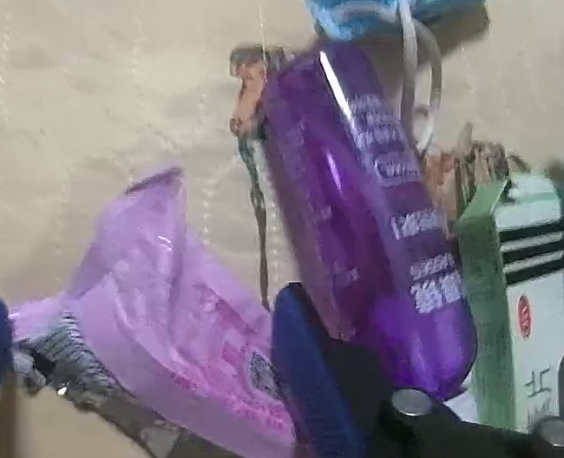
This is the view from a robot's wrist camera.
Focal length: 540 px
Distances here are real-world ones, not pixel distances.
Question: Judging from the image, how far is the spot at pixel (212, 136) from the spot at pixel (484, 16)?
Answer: about 11.8 cm

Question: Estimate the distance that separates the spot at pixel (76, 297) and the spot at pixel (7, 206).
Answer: about 3.5 cm

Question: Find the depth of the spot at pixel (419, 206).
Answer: about 11.7 cm

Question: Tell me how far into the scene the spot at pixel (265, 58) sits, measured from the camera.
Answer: about 15.0 cm

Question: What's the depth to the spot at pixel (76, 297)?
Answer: about 10.5 cm

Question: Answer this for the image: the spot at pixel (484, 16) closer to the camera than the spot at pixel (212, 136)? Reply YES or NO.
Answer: NO

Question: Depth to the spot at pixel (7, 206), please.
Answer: about 11.9 cm

